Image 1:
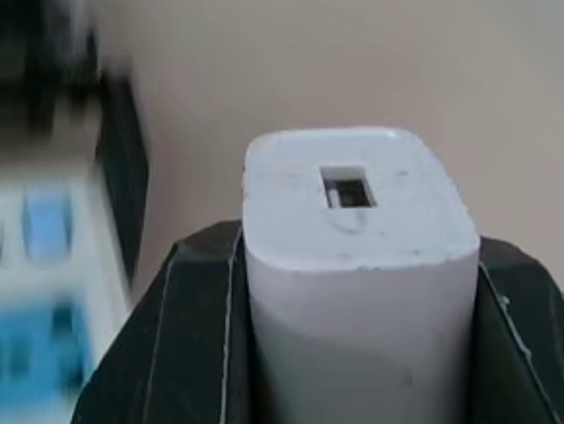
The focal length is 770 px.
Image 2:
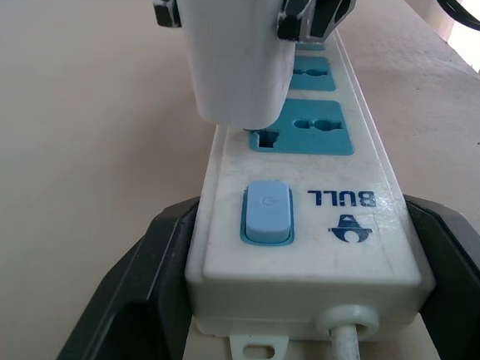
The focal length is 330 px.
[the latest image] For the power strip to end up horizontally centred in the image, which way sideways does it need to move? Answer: left
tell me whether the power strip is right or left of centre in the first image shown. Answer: left
